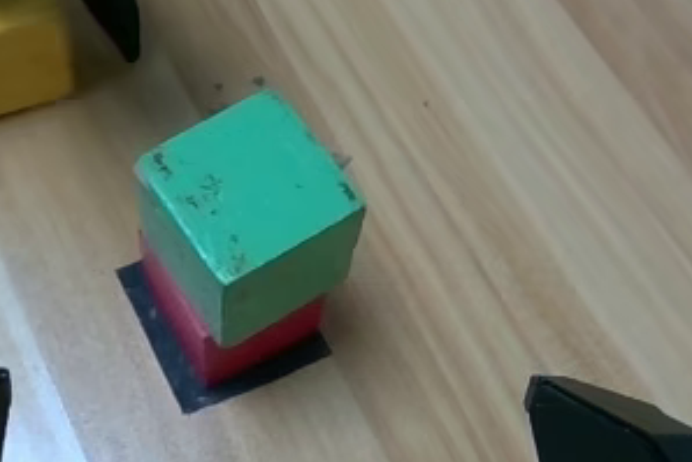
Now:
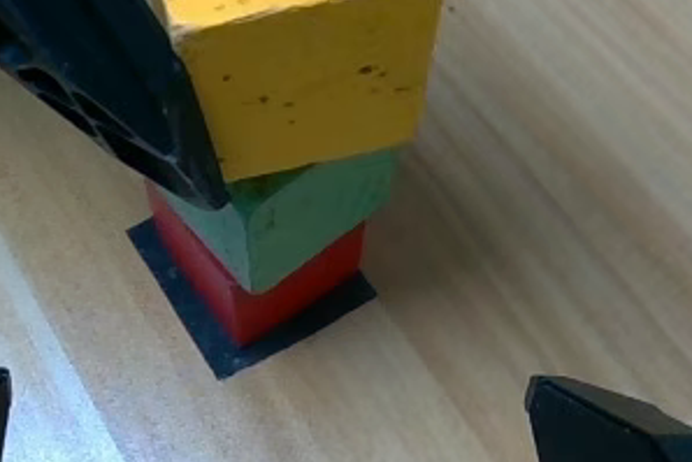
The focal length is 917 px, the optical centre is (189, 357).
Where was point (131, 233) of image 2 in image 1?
[120, 272]
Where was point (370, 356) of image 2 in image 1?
[319, 407]
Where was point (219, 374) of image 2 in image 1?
[184, 409]
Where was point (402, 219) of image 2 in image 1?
[361, 288]
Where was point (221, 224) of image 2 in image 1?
[201, 288]
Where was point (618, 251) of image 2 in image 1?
[544, 339]
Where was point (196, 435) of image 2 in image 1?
[158, 461]
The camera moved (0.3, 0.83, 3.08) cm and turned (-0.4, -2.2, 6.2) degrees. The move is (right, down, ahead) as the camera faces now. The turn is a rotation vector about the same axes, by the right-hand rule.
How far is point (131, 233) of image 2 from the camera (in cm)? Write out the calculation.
In image 1: (120, 272)
Lens distortion: small
With the camera's turn undone = (120, 272) rotated by (0.4, 2.2, -6.2) degrees = (146, 272)
Disparity in y = 272 - 233 = 39 px
Pixels from centre = 272 - 357 = -85 px
Depth = (focal length * move down - pixels from centre * move ahead) / disparity = (917 * 0.83 - (-85) * 3.08) / 39 = (761.11 - (-261.8)) / 39 = 1022.91 / 39 = 26.2 cm
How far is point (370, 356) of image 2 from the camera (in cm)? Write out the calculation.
In image 1: (319, 407)
Lens distortion: small
With the camera's turn undone = (319, 407) rotated by (0.4, 2.2, -6.2) degrees = (359, 385)
Disparity in y = 385 - 356 = 29 px
Pixels from centre = 385 - 357 = 28 px
Depth = (focal length * move down - pixels from centre * move ahead) / disparity = (917 * 0.83 - 28 * 3.08) / 29 = (761.11 - 86.24) / 29 = 674.87 / 29 = 23.3 cm
